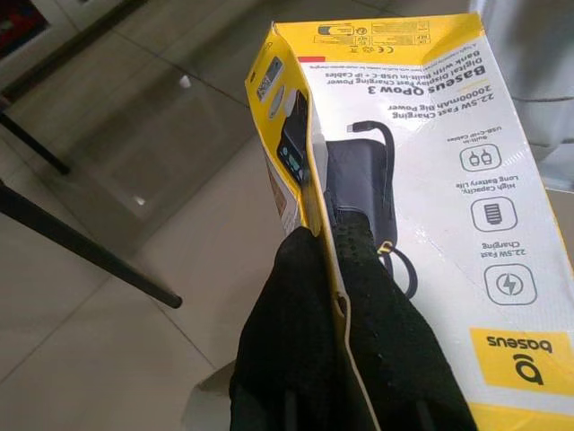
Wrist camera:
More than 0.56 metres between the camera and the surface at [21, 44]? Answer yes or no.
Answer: Yes.
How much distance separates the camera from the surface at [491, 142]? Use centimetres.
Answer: 11.9 centimetres.
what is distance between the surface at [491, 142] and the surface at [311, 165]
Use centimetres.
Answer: 6.2 centimetres.
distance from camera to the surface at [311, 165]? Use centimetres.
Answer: 10.5 centimetres.
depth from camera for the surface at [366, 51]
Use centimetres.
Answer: 15.8 centimetres.
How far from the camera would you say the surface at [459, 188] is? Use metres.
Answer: 0.118 metres.
